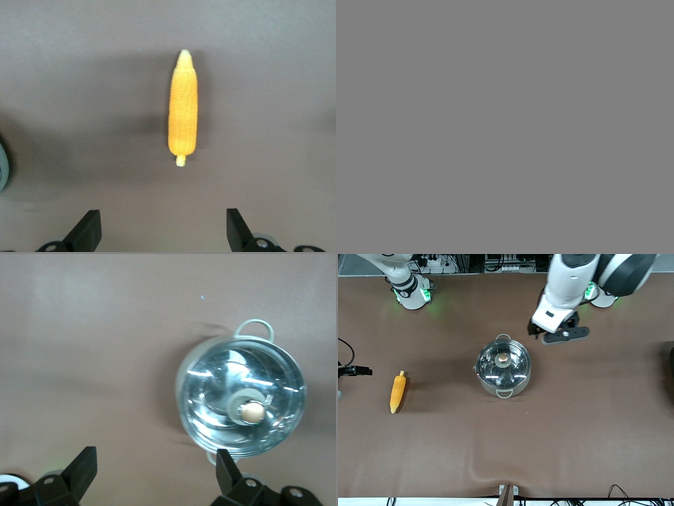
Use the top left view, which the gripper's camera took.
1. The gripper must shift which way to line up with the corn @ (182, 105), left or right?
right
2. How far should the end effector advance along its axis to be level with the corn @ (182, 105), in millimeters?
193 mm
